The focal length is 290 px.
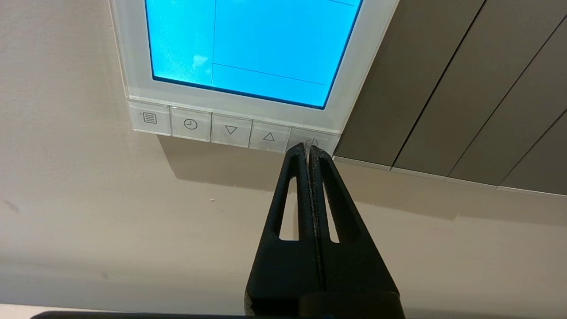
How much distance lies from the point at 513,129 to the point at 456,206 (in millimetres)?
71

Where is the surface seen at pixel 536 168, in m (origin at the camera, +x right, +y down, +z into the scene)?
(0.118, 0.002, 0.134)

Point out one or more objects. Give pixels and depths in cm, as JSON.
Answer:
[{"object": "smooth dark grey switch plates", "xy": [464, 88], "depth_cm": 10.8}, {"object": "buttons", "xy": [230, 129], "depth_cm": 11.7}]

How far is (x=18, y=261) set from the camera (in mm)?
216

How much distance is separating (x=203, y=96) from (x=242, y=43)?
25 millimetres

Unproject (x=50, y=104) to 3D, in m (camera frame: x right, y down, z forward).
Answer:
(-0.106, -0.027, 0.129)

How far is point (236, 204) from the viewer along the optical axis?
175 mm

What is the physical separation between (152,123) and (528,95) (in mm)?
147

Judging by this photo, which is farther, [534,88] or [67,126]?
[67,126]

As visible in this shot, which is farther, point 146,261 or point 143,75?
point 146,261

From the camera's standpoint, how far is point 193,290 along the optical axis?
24.8cm

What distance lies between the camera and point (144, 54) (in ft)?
0.316

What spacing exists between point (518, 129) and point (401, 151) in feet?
0.157

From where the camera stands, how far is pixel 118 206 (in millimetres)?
176

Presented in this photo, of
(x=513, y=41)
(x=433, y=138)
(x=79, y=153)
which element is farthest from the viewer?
(x=79, y=153)

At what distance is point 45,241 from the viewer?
19.9 cm

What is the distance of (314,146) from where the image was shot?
0.120 m

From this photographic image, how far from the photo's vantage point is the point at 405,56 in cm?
10.0
